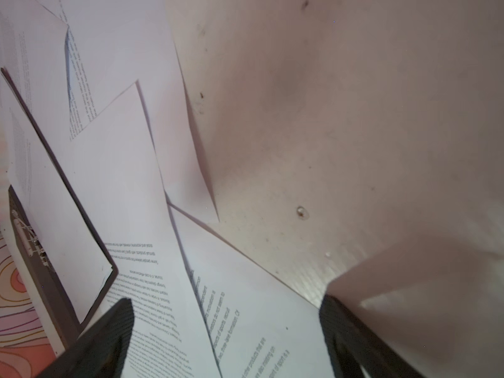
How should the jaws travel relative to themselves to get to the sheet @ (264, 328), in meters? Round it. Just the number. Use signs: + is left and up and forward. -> -0.02, -0.03, +0.01
